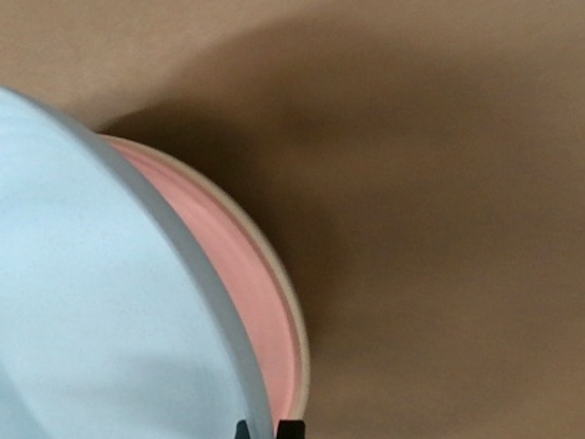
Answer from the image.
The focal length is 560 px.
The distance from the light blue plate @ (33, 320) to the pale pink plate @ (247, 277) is 0.085 metres.
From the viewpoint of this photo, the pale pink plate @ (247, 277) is 0.228 metres away.
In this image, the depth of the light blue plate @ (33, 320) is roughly 0.217 metres.
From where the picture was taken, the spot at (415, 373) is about 0.258 metres away.
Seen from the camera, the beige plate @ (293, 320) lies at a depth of 0.230 metres.
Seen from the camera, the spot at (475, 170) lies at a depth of 0.217 metres.
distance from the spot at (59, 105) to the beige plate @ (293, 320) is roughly 0.162 metres
